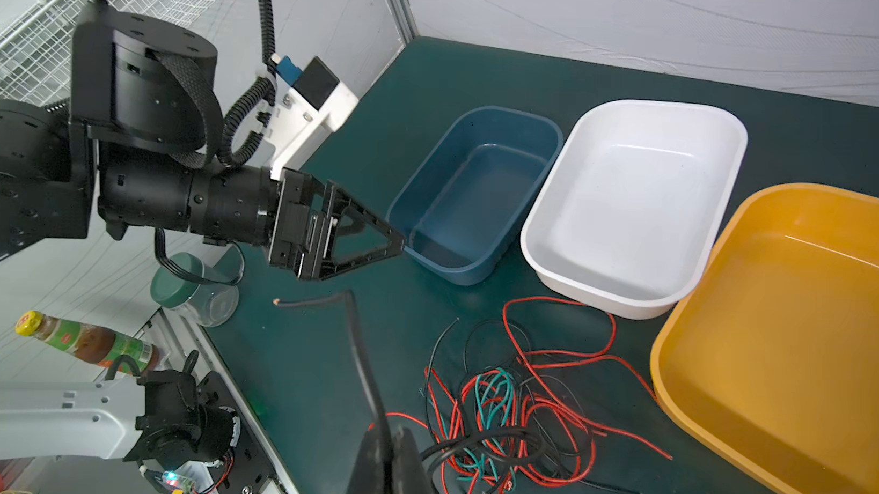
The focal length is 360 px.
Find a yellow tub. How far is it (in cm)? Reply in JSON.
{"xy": [769, 350], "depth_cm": 32.9}
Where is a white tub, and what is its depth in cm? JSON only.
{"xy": [619, 231], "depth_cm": 43.2}
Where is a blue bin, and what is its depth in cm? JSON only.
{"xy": [458, 211], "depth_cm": 54.0}
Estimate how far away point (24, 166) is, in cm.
18.6
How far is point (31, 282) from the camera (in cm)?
55.5
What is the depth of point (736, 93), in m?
0.464
